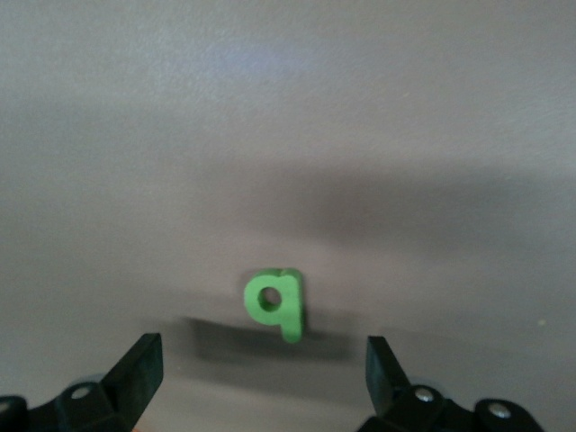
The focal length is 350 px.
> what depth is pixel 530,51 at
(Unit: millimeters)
approx. 125 mm
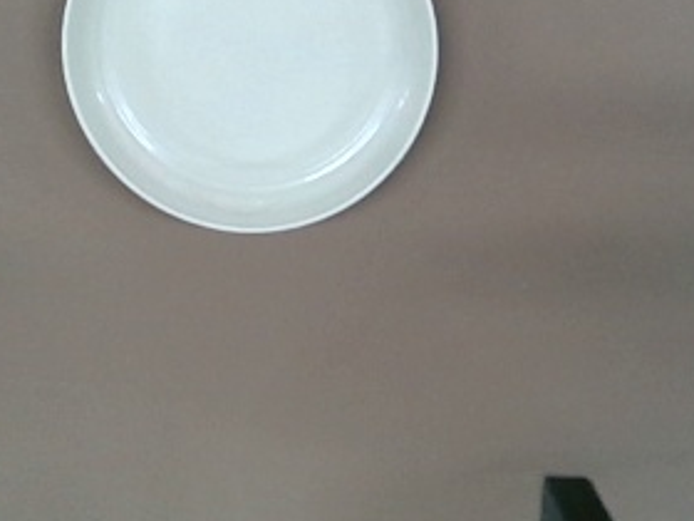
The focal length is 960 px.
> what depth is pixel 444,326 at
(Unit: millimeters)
approx. 587 mm
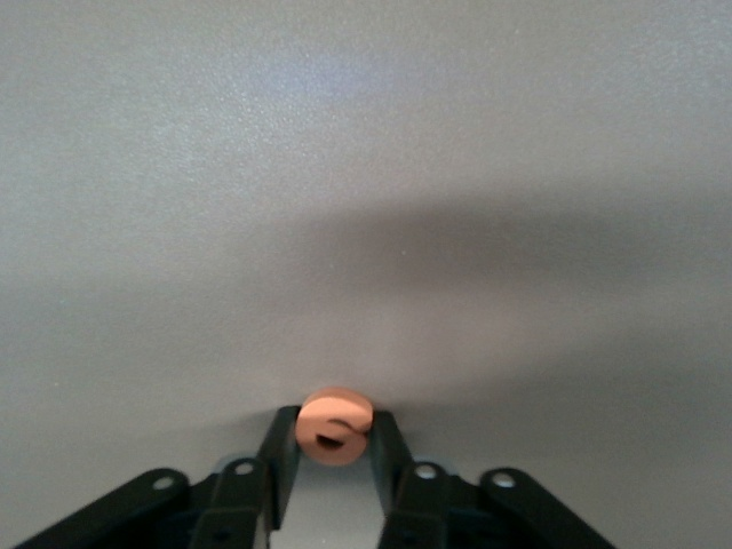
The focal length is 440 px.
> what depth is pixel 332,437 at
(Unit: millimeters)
approx. 149 mm
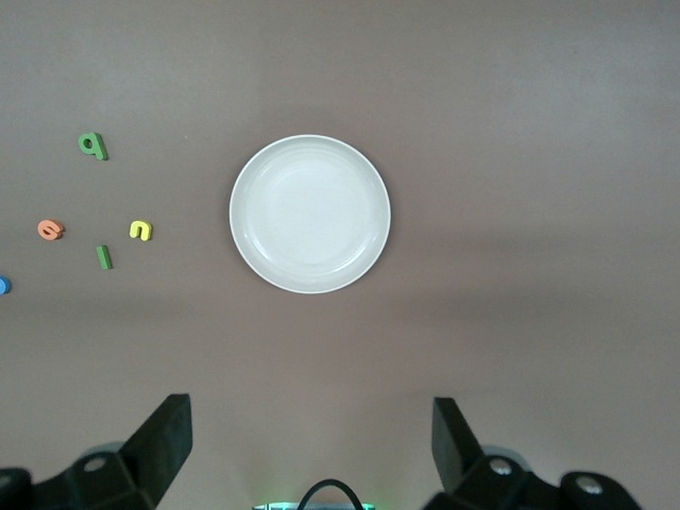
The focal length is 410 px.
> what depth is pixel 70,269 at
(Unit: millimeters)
approx. 544 mm
